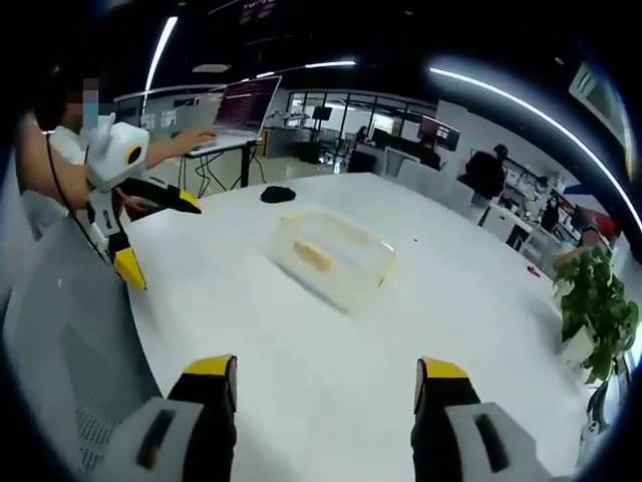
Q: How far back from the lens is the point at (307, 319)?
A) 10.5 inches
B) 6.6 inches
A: A
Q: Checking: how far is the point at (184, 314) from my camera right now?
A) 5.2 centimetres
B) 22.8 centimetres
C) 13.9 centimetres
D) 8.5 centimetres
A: B
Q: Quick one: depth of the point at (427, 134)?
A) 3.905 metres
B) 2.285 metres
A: B
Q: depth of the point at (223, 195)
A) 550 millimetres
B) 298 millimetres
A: A
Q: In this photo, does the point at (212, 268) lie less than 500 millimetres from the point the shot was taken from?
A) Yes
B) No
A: A
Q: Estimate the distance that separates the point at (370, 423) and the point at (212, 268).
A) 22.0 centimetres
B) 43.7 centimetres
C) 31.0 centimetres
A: C
